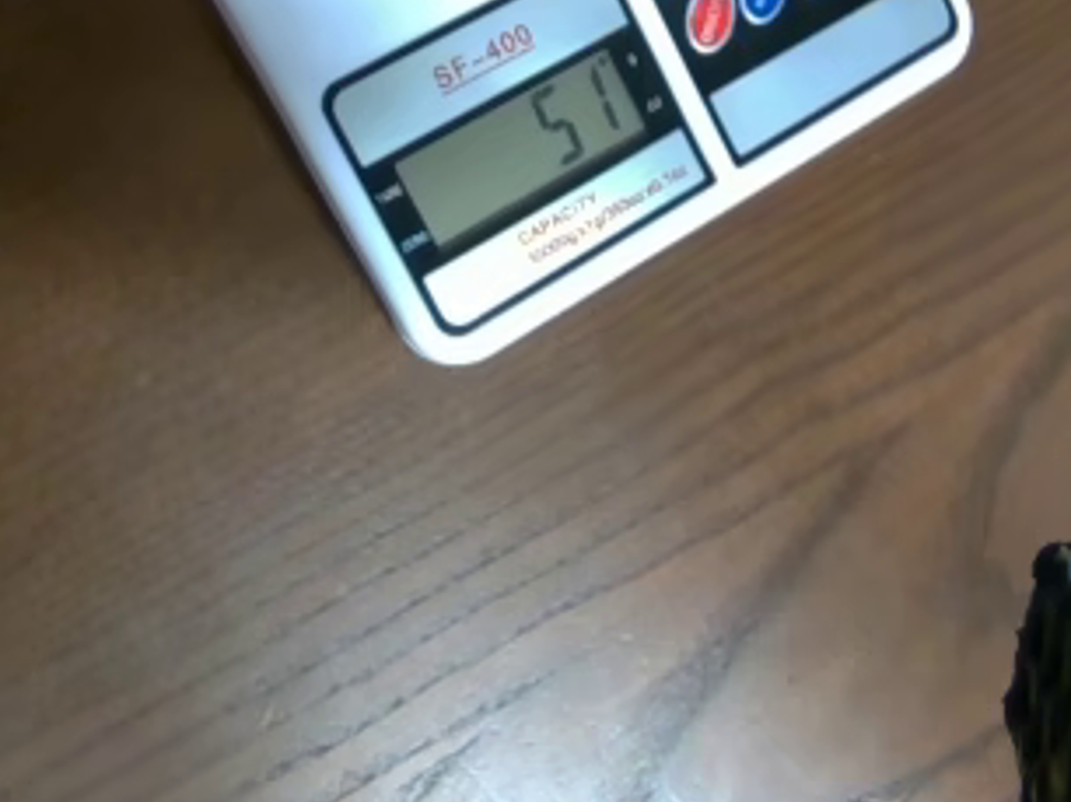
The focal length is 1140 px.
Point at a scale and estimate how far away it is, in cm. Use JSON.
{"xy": [586, 19], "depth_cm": 23.2}
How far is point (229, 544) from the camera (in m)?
0.22
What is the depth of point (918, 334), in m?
0.27
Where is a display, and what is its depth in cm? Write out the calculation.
Pixel: (568, 117)
Opposite edges: (417, 206), (625, 89)
Apparent span = √((625 − 417)² + (206 − 89)²) = 239 px
Physical span ≈ 5.0 cm
Distance from the camera = focal length × physical span ÷ apparent span = 1140 × 5.0 ÷ 239 = 23.8 cm
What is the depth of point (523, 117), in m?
0.23
